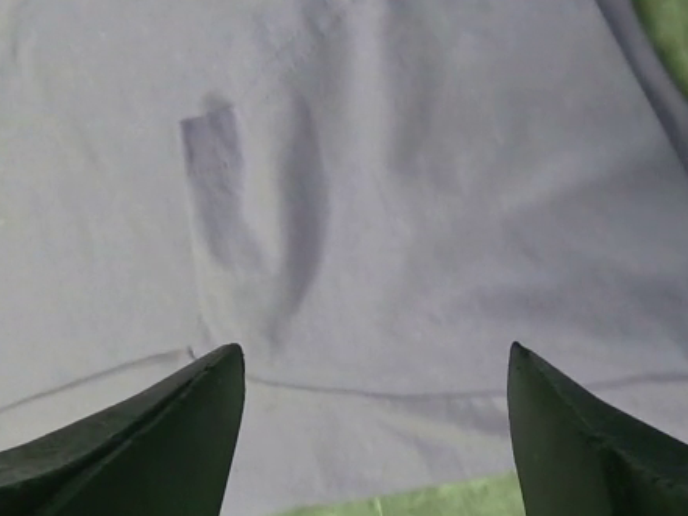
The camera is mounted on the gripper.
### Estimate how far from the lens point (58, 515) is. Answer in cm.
7.0 cm

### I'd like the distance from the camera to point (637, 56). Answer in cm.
18.0 cm

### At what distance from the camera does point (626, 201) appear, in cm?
19.4 cm

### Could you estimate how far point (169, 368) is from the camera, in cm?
29.9 cm

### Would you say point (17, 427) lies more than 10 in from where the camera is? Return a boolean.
true

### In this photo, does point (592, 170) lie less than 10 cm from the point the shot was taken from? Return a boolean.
false

